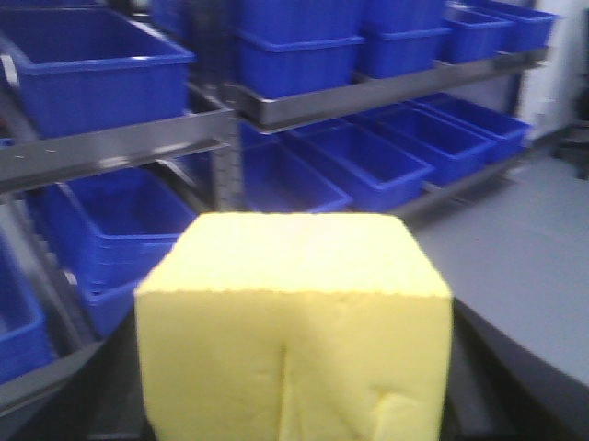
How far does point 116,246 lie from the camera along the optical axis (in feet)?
3.67

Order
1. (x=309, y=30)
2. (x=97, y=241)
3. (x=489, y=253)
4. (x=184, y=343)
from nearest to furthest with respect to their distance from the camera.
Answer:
1. (x=184, y=343)
2. (x=97, y=241)
3. (x=309, y=30)
4. (x=489, y=253)

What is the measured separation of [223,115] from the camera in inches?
48.69

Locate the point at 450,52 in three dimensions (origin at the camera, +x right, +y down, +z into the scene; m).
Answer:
(0.599, -0.583, 1.746)

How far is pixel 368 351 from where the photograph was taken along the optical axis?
8.1cm

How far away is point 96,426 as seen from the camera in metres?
0.08

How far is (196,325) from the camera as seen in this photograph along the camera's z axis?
3.16 inches

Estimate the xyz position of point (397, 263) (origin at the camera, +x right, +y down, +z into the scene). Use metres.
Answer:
(0.021, 0.012, 0.091)

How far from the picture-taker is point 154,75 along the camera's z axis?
1.08 m

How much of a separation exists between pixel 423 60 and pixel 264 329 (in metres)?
1.84

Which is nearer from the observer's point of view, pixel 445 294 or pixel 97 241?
pixel 445 294

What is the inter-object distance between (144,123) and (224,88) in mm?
260

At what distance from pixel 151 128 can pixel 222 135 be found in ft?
0.69

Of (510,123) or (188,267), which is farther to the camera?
(510,123)

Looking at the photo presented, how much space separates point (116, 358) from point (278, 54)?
4.349 ft

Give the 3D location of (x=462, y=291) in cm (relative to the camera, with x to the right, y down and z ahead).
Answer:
(64.3, 32.8, 173.8)

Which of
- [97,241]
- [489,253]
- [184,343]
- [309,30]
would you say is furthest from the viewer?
[489,253]

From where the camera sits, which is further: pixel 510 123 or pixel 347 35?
pixel 510 123

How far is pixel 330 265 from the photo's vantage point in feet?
0.29

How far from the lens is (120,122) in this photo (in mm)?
1079

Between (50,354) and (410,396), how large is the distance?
1.28 meters

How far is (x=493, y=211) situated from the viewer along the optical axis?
2.38 m
